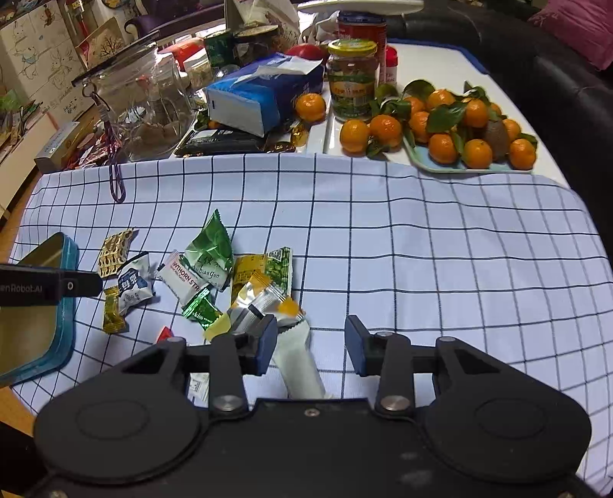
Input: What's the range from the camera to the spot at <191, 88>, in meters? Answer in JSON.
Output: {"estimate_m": 0.46}
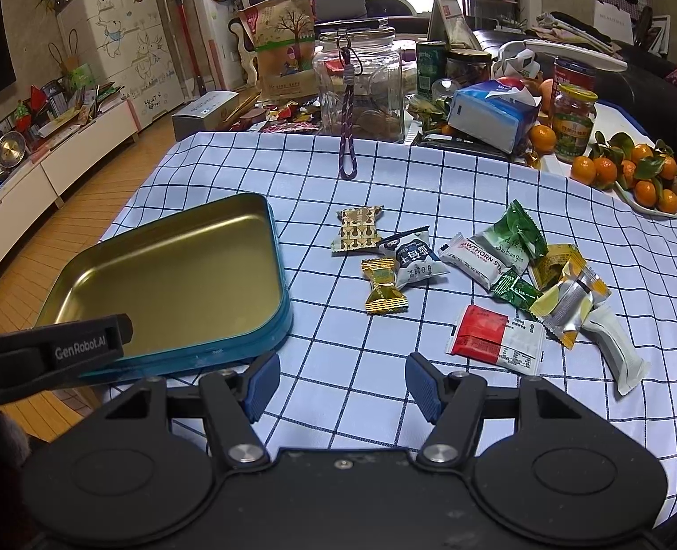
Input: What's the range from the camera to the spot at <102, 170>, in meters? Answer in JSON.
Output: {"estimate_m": 1.54}
